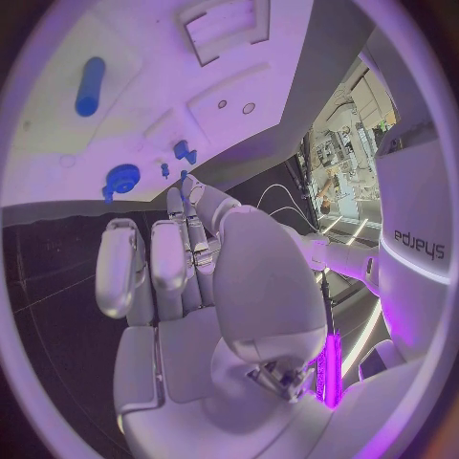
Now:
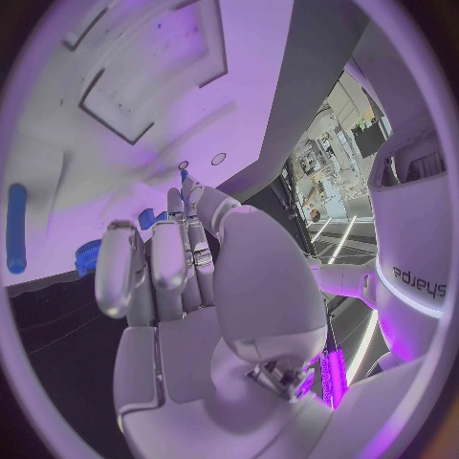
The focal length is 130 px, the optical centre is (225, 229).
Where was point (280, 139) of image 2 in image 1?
[300, 109]
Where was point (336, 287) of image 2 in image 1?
[340, 265]
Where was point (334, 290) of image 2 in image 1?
[338, 268]
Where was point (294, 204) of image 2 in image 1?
[307, 184]
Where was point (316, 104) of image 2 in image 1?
[334, 84]
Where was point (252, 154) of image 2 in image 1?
[275, 117]
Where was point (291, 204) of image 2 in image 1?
[305, 184]
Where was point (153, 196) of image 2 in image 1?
[192, 127]
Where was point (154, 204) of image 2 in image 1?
[190, 137]
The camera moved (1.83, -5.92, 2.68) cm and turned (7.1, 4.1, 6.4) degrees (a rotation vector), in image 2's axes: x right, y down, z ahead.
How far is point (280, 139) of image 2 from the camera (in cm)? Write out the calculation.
Same point in image 1: (300, 109)
Lens distortion: too large to triangulate
Depth by eye ≈ 22.7 cm
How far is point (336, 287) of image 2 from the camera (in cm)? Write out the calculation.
Same point in image 1: (340, 265)
Lens distortion: too large to triangulate
Depth by eye ≈ 34.1 cm
